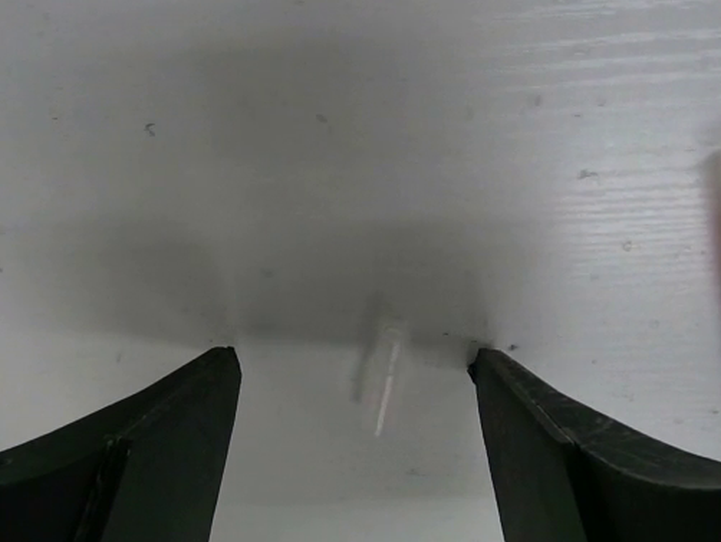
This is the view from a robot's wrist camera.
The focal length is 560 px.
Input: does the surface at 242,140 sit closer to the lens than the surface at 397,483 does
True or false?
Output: True
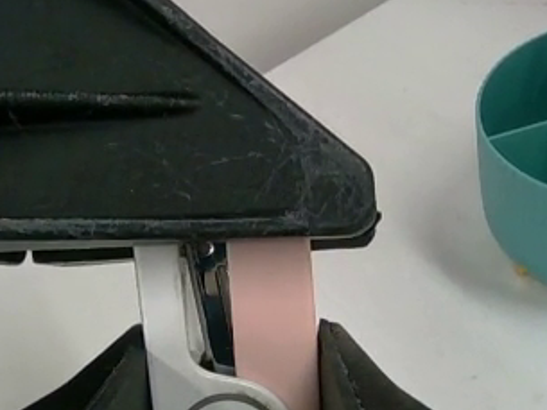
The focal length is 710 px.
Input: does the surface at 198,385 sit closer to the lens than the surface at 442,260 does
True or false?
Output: True
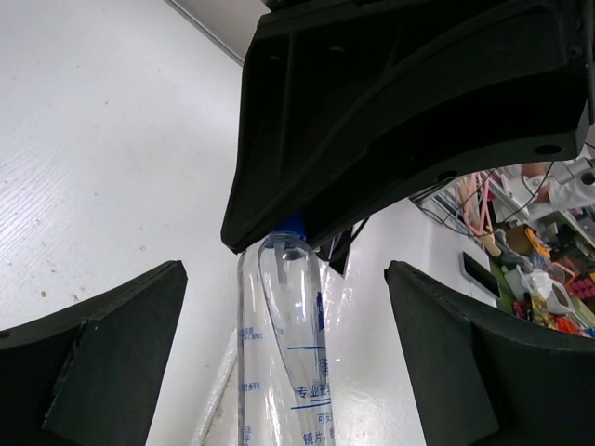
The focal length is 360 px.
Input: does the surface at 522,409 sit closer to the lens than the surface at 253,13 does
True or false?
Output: True
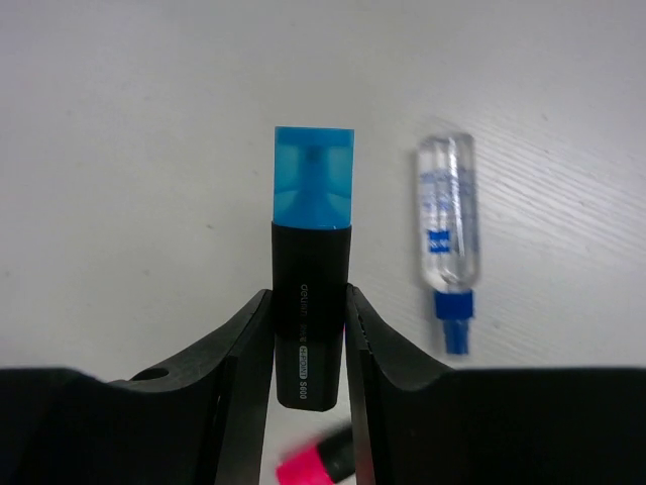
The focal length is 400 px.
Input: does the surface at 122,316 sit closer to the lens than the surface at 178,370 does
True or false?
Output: False
